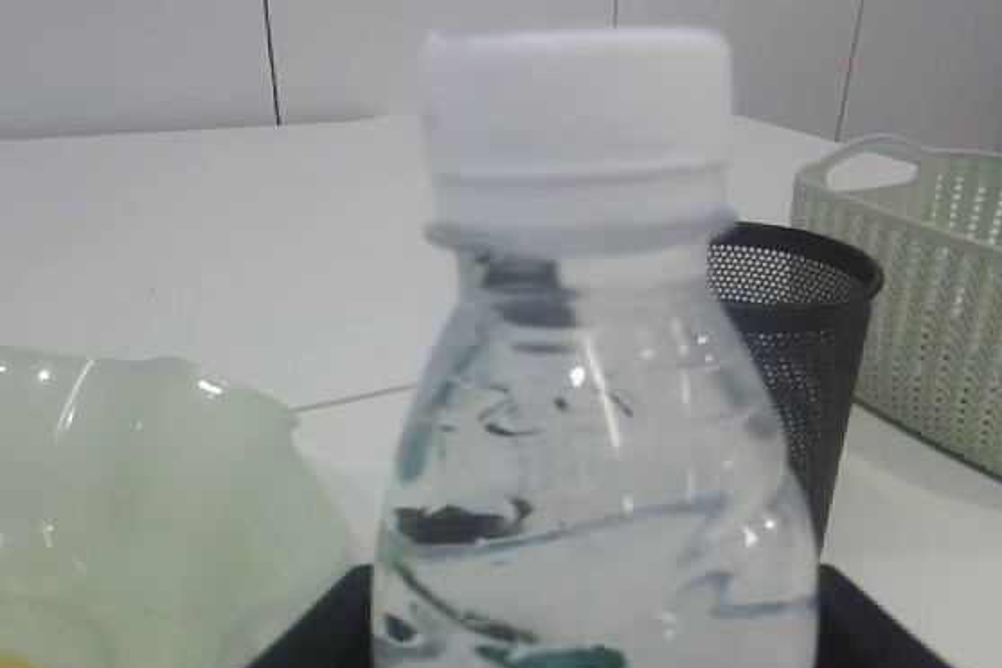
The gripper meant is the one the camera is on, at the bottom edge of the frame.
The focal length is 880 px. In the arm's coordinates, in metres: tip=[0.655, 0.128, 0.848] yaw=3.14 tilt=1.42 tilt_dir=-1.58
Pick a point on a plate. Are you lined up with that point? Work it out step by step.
Plate: pixel (164, 523)
Going straight down, the gripper lands: below the picture
Gap right in the picture ≈ -0.121 m
Gap up in the picture ≈ 0.126 m
Picture right, in the arm's axes = (cos(yaw), sin(yaw)) = (cos(3.14), sin(3.14)) = (-1.000, 0.002)
Picture up, in the arm's axes = (-sin(yaw), cos(yaw)) = (-0.002, -1.000)
Move = gap right * picture right + gap up * picture up = -0.121 * (-1.000, 0.002) + 0.126 * (-0.002, -1.000) = (0.121, -0.126) m
Goal = tip + move = (0.655, 0.128) + (0.121, -0.126) = (0.776, 0.002) m
Distance to move = sqrt(0.121^2 + (-0.126)^2) = 0.175 m
Lined up (within 0.02 m)? 0.175 >= 0.02, so no
